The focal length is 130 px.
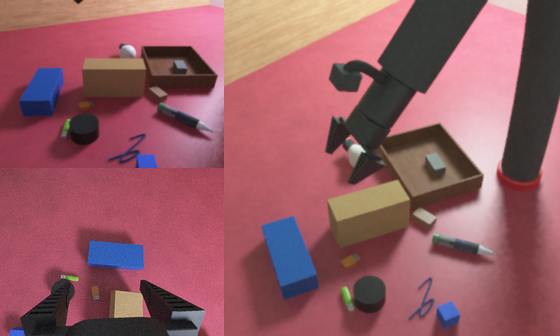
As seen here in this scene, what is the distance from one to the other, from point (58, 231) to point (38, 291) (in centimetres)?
16.9

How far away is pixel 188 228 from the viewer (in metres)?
0.433

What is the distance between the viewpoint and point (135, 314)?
0.896 feet

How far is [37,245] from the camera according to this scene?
0.352 metres

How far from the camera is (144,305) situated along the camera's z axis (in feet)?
1.147

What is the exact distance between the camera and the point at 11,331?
0.268 m

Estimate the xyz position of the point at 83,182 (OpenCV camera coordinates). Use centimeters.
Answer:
(-9.8, -23.5, 43.4)

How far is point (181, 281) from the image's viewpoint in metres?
0.381

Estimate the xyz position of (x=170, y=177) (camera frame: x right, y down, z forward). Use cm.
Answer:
(20.1, -26.1, 48.7)

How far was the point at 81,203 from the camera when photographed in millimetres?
409

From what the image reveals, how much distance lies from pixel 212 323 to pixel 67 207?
1.595 feet

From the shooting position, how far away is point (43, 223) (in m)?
0.373

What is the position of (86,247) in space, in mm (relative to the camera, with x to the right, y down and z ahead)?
(-73, -14, 371)

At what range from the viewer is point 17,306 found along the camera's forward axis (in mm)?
305
